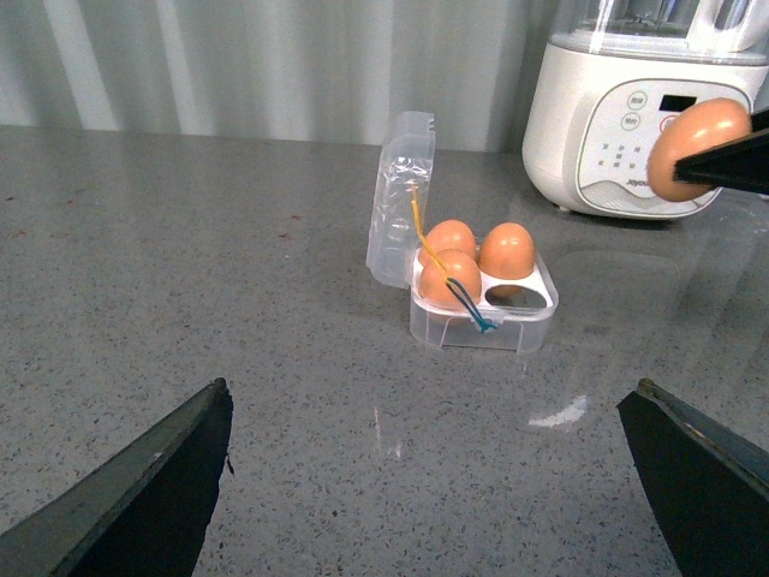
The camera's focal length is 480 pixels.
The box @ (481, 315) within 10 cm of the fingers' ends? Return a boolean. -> false
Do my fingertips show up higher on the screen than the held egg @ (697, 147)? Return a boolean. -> false
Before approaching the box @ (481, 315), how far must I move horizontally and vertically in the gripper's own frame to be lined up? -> right by 5.4 cm; down by 9.7 cm
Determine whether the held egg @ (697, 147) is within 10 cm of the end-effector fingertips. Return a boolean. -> false
